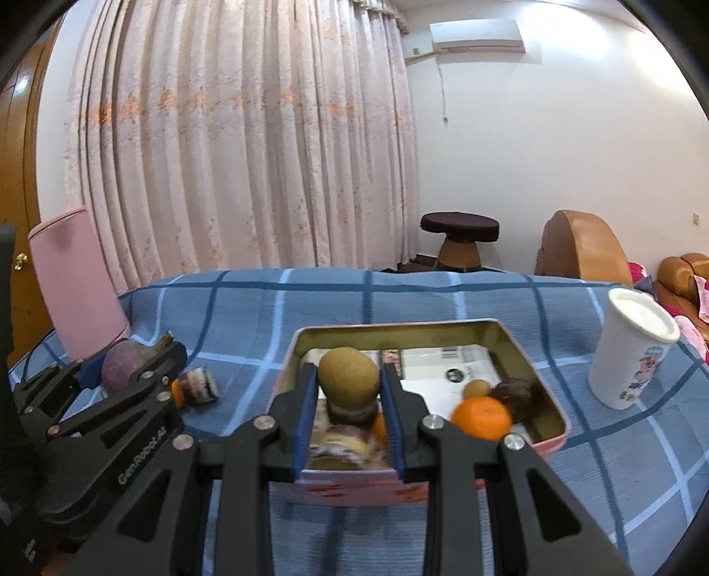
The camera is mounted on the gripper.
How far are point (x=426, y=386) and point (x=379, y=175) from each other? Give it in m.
around 1.971 m
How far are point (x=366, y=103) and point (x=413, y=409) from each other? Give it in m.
around 2.086 m
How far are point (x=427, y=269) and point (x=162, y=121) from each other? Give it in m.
around 2.203 m
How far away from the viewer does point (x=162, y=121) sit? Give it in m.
around 0.683 m
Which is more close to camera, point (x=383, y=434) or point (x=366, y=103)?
point (x=383, y=434)
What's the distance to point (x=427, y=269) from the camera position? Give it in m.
around 2.319 m
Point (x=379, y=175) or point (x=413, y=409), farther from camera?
point (x=379, y=175)
